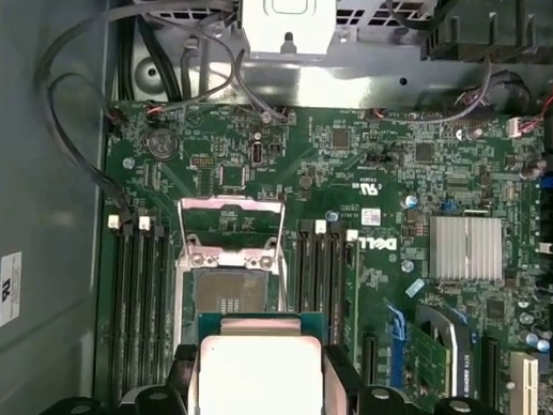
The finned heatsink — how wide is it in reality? around 4.5 centimetres
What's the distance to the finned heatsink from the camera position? around 27.6 centimetres
